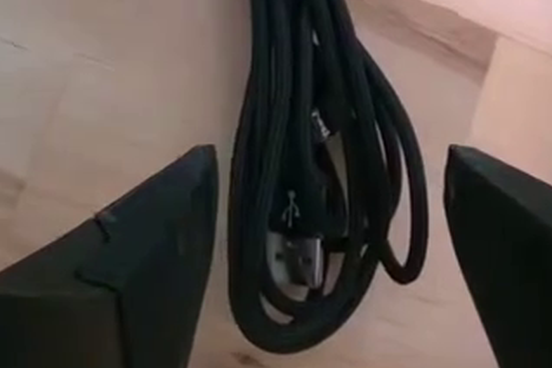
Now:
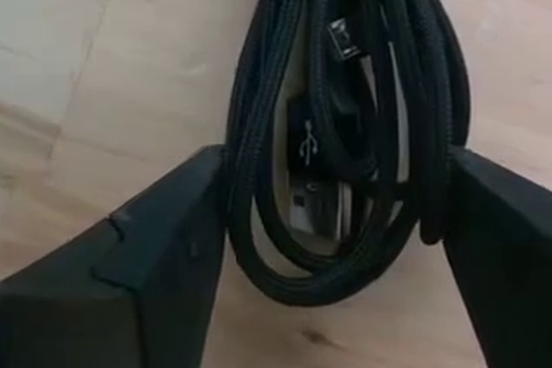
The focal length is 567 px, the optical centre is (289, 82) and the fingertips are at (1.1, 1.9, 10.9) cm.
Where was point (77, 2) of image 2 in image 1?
[41, 72]
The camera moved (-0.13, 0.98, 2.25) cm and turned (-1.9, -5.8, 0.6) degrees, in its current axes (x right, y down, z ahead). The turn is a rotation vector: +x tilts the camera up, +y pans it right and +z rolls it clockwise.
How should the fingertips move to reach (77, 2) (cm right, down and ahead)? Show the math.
Same point in image 1: (41, 72)
Lens distortion: small
Corrected for the turn = (41, 72) rotated by (1.9, 5.8, -0.6) degrees = (106, 56)
Disparity in y = 56 - 2 = 54 px
Pixels from centre = 56 - 82 = -26 px
Depth = (focal length * move down - pixels from centre * move ahead) / disparity = (567 * 0.98 - (-26) * 2.25) / 54 = (555.66 - (-58.5)) / 54 = 614.16 / 54 = 11.4 cm
Right of the camera = (x - centre x) * depth / focal length = (77 - 289) * 11.4 / 567 = -4.3 cm
Down from the camera = (y - centre y) * depth / focal length = (2 - 82) * 11.4 / 567 = -1.6 cm
Offset = (right, down, depth) - fingertips = (-4.3, -1.6, 11.4) - (1.1, 1.9, 10.9) = (-5.4, -3.5, 0.5) cm
Between the fingers? no
